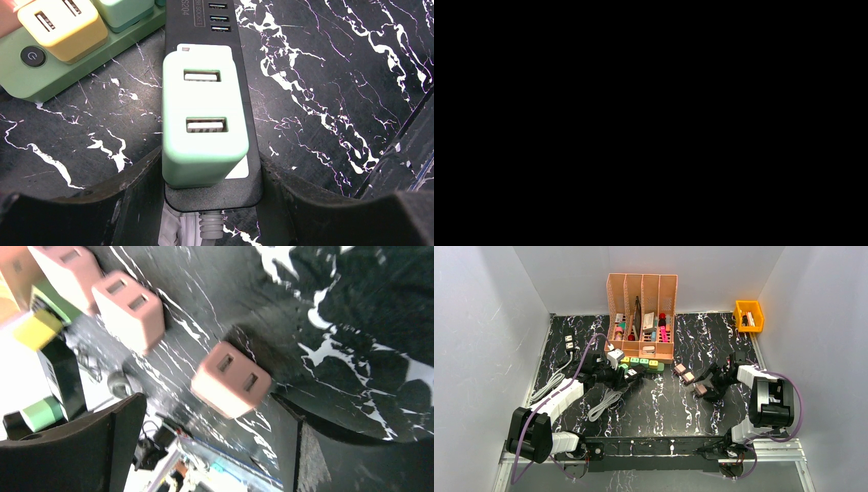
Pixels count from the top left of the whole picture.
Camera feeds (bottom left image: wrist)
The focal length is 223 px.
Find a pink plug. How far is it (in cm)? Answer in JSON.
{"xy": [231, 379], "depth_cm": 12.5}
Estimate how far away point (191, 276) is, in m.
0.110
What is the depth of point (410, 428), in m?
0.098
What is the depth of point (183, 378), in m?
0.248
